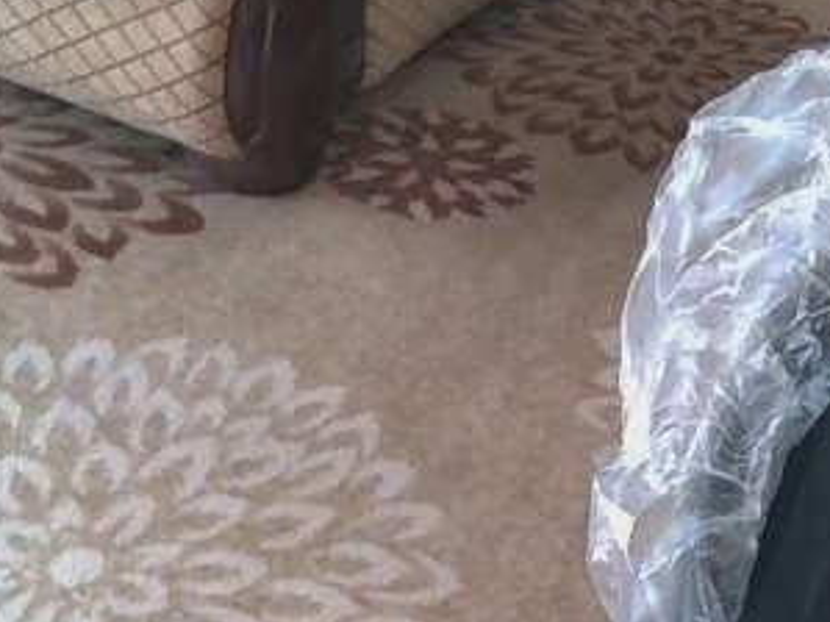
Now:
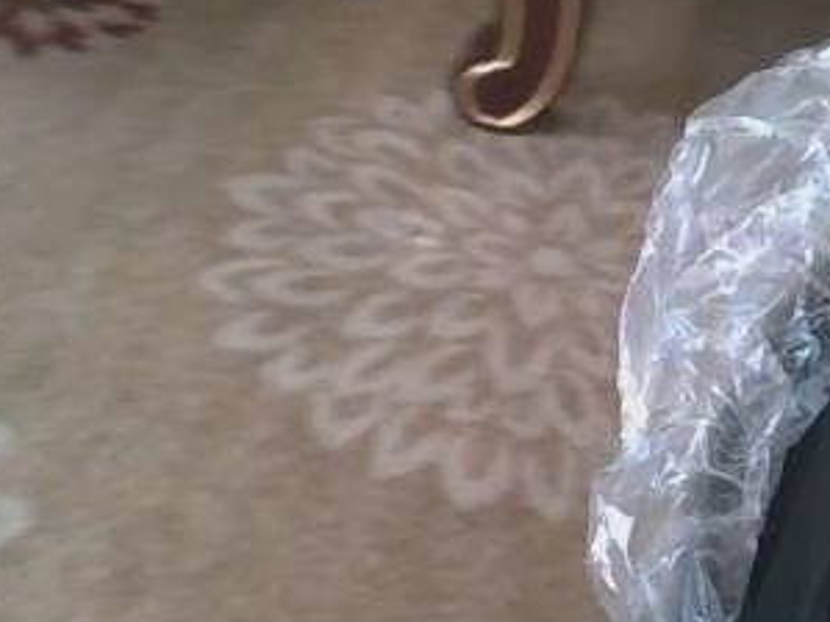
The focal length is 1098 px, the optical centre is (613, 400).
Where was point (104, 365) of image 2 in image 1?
[508, 469]
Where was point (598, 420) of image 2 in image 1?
out of view
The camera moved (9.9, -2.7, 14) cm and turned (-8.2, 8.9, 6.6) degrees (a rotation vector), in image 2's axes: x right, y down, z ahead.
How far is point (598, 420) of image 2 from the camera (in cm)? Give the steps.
Same point in image 1: out of view, so can't triangulate
Depth ≈ 67.8 cm
